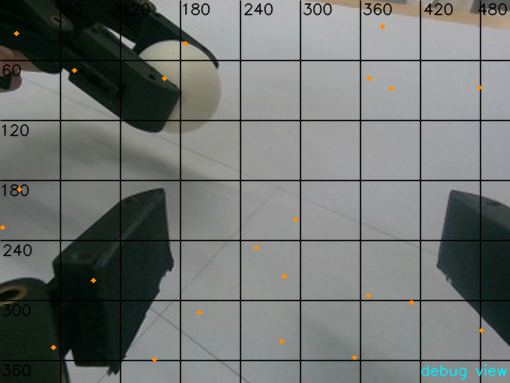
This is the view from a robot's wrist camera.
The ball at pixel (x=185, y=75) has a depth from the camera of 14.9 centimeters.
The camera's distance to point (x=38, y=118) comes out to 28.1 centimeters.
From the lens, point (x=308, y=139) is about 23.1 centimeters away.
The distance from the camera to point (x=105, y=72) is 13.3 centimeters.
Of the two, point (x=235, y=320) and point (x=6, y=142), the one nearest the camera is point (x=235, y=320).
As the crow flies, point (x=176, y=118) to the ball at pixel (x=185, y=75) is 1.9 centimeters.
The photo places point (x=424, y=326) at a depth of 13.7 centimeters.
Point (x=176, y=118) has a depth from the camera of 15.4 centimeters.
